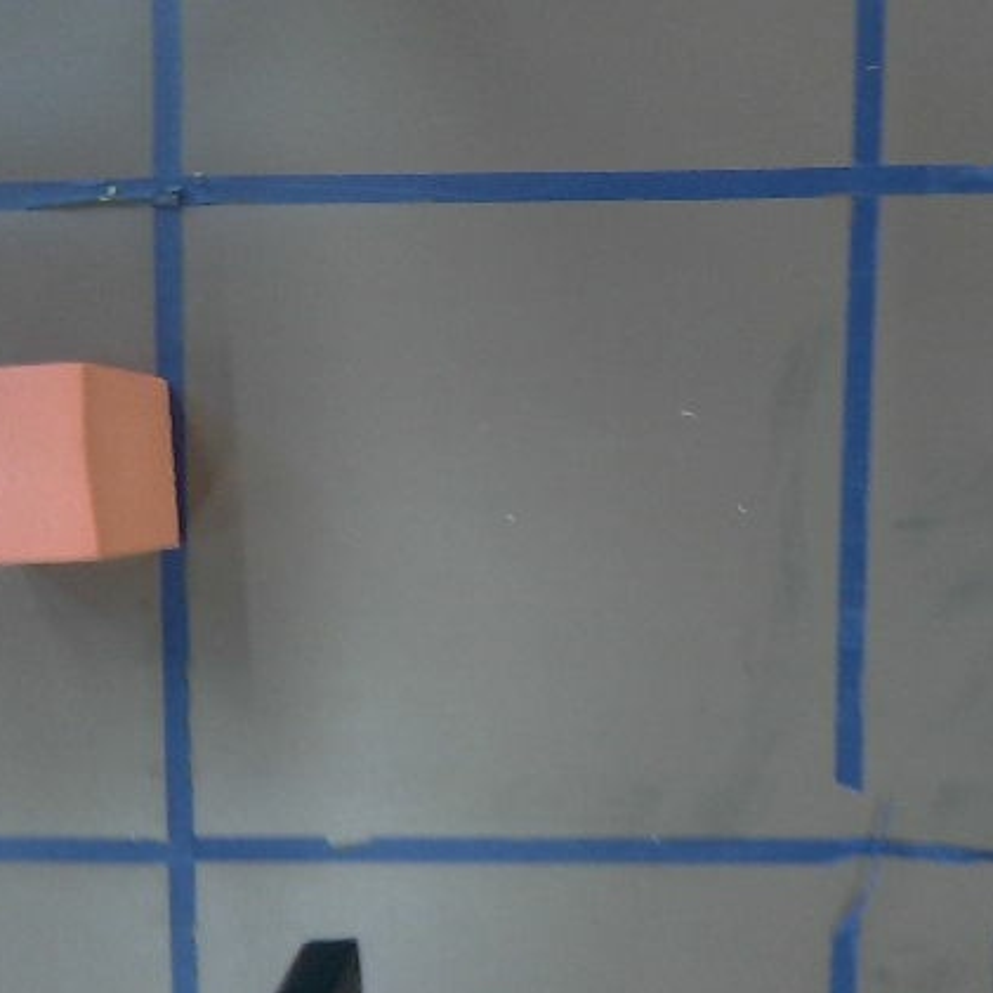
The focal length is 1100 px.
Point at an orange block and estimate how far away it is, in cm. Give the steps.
Pixel: (29, 461)
Edges: (31, 367), (42, 563)
Size in pixels = √((42 - 31)² + (563 - 367)²) = 196 px
Physical size ≈ 5.9 cm
Distance from the camera = focal length × physical size / size in pixels = 1100 × 5.9 / 196 = 33.1 cm
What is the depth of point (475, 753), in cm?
39.9
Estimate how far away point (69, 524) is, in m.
0.334
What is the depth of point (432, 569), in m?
0.393
